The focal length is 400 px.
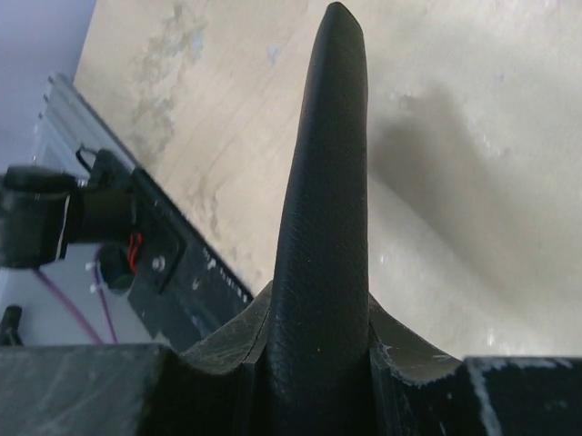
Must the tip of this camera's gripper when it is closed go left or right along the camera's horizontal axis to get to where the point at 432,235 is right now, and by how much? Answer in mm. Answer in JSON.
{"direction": "right", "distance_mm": 80}

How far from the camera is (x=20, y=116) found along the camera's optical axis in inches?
24.01

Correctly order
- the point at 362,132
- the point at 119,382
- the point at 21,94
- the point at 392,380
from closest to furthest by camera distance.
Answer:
the point at 119,382 < the point at 392,380 < the point at 362,132 < the point at 21,94

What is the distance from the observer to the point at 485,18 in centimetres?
22.8

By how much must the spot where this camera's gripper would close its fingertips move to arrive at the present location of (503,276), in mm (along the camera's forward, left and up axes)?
(71, -113, -6)

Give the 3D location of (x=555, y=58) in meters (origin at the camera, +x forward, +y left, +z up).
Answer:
(0.204, -0.144, 0.088)

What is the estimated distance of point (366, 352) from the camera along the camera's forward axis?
85 millimetres

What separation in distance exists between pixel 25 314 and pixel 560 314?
73.1 centimetres

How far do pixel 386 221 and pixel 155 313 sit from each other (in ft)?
0.93

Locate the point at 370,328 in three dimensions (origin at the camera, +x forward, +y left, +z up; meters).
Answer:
(0.093, -0.019, -0.026)

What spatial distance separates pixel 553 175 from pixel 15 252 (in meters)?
0.40

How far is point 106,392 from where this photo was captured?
0.105ft

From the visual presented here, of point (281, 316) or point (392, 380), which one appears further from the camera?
point (281, 316)

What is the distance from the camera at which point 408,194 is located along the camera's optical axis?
0.845ft

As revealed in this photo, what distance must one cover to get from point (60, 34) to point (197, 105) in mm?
313

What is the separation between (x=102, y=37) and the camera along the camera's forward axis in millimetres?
527

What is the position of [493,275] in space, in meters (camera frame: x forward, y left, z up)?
(0.223, -0.119, -0.034)

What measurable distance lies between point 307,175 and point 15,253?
33.7 cm

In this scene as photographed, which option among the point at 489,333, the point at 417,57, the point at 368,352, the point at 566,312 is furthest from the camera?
the point at 417,57

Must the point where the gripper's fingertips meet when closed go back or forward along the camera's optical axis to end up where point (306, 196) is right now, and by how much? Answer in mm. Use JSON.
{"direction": "back", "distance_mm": 43}

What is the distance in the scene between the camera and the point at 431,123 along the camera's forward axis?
0.25 m

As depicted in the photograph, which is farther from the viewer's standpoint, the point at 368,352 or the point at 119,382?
the point at 368,352

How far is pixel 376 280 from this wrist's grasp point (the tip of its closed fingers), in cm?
13.5

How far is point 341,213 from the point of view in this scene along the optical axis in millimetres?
104

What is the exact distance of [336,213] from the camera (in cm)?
10.3

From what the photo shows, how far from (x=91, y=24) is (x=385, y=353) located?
619mm

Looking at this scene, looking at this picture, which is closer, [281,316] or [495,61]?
[281,316]
